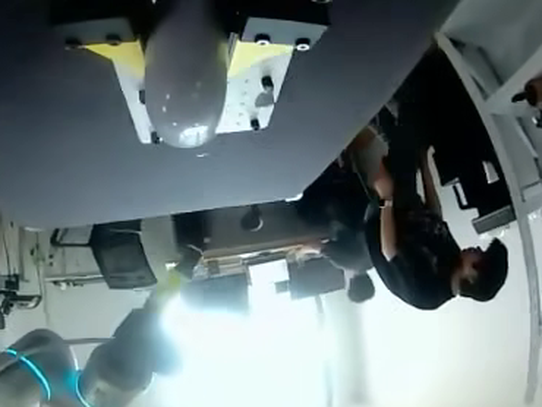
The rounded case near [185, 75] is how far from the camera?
7 centimetres
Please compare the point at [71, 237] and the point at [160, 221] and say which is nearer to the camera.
The point at [71, 237]
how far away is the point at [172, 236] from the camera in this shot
237 centimetres
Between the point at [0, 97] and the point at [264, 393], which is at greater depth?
The point at [264, 393]
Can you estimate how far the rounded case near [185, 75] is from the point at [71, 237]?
228 centimetres
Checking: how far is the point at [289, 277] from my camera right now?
264 centimetres
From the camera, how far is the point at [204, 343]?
267 centimetres
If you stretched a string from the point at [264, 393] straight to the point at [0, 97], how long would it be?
319 centimetres
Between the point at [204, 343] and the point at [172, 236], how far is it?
112 centimetres
